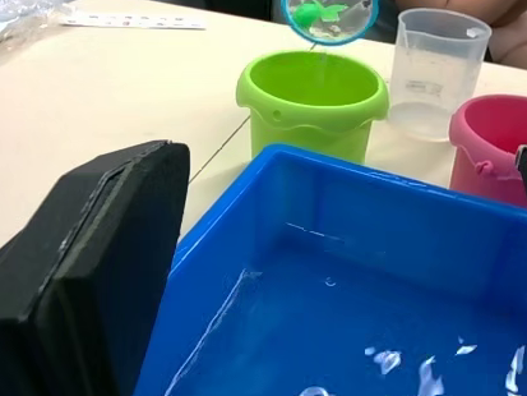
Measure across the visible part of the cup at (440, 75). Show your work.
Real size ≈ 8.6 cm
Edge pixels: (393, 66), (476, 83)
Size in the image = √((476 - 393)² + (83 - 66)²) = 85 px
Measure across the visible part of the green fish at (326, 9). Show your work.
Real size ≈ 4.2 cm
Edge pixels: (294, 18), (346, 5)
Size in the image = √((346 - 294)² + (18 - 5)²) = 54 px
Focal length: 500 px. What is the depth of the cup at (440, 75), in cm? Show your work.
Depth = focal length × real size / size in the image = 500 × 8.6 / 85 = 50.6 cm
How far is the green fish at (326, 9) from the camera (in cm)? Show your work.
Depth = focal length × real size / size in the image = 500 × 4.2 / 54 = 38.9 cm
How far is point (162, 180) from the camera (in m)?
0.084
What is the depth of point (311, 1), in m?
0.390
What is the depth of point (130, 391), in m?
0.071
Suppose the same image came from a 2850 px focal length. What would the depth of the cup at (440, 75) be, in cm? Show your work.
Depth = focal length × real size / size in the image = 2850 × 8.6 / 85 = 288.4 cm
